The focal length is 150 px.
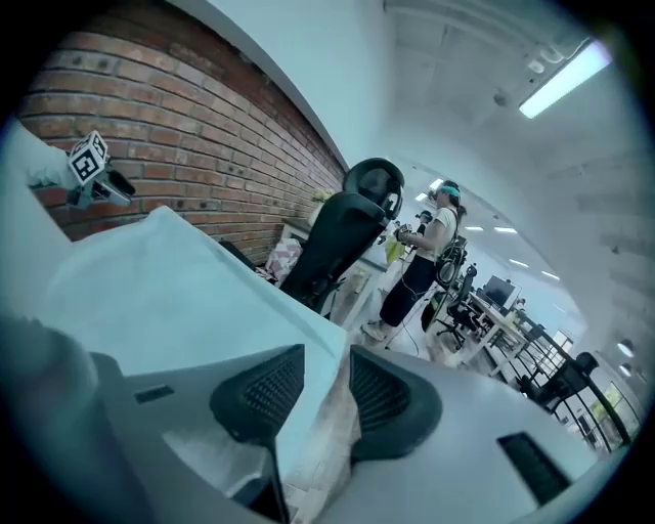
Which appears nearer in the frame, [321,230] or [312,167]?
[321,230]

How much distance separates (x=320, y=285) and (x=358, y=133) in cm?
153.2

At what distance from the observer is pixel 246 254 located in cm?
94.8

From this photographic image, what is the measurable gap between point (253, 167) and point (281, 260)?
1.713ft

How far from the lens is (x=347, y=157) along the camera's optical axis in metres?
1.26

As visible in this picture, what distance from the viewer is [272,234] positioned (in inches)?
43.94

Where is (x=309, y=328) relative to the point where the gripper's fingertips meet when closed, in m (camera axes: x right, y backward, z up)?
(-0.024, -0.154, -0.051)

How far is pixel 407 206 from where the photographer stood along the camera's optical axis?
455.1 centimetres

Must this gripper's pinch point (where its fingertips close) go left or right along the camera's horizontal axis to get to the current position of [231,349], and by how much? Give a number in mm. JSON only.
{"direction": "left", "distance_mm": 117}

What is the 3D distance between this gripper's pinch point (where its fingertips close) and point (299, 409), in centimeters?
11.2

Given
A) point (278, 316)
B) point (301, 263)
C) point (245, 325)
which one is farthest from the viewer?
point (301, 263)

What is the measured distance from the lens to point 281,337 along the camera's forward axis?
0.22 metres

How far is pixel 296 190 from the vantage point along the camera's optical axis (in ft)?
3.63

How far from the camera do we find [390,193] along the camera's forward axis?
0.47 metres

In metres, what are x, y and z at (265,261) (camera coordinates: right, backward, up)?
(-0.501, -1.200, 0.064)

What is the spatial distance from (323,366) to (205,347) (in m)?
0.16

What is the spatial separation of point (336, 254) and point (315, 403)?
416 millimetres

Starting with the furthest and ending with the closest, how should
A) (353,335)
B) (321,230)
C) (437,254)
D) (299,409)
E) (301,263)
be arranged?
(353,335) > (437,254) > (301,263) > (321,230) > (299,409)

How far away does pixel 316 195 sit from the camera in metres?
1.08

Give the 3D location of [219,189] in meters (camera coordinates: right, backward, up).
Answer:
(-0.485, -0.566, 0.359)

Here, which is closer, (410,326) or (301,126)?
(301,126)

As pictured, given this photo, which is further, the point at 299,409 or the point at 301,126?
the point at 301,126

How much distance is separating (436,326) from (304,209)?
261.9 cm

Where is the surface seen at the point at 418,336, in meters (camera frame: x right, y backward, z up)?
(1.180, -1.740, -0.869)

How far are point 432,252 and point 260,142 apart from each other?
1.31m

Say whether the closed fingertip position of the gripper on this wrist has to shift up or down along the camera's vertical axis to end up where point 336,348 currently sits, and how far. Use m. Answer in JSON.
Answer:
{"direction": "down", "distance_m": 0.080}

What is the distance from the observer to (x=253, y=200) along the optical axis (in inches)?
30.76
